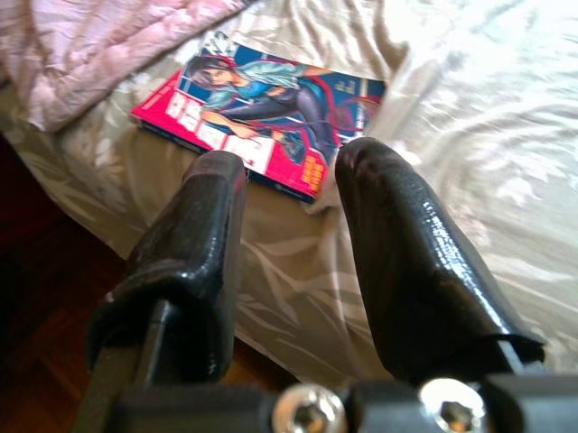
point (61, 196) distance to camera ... 50.8 cm
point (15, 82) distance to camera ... 39.5 cm
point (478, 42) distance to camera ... 40.9 cm
